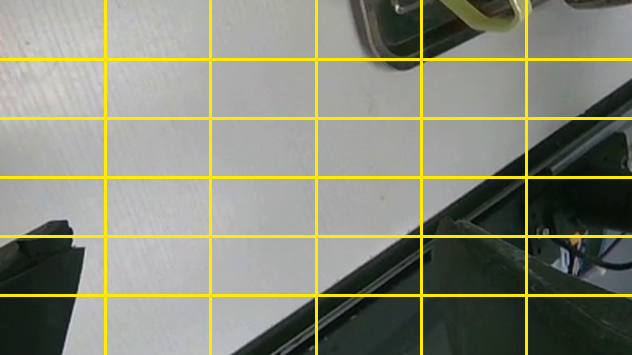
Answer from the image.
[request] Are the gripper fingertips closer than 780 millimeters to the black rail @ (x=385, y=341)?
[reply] yes
